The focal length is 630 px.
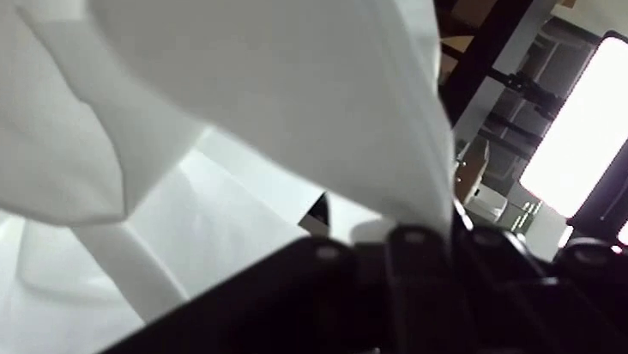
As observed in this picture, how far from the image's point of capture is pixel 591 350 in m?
0.090

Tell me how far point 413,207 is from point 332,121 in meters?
0.027

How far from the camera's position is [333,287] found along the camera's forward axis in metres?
0.118

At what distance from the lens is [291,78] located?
0.474 feet

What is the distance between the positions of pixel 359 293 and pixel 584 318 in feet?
0.137

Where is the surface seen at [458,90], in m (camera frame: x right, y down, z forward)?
(0.320, -0.192, 1.395)

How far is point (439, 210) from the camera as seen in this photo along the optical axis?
0.141m

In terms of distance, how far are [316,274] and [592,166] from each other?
4.154 ft

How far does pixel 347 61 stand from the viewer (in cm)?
14.2

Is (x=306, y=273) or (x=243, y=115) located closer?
(x=306, y=273)

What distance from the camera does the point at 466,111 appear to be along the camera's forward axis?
1.394m

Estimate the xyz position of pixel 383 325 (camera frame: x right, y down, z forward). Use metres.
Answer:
(0.014, 0.029, 0.126)

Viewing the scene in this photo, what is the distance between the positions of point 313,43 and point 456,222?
0.169ft

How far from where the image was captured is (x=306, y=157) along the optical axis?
0.144 metres

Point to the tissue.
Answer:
[265, 3]

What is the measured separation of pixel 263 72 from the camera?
0.479ft
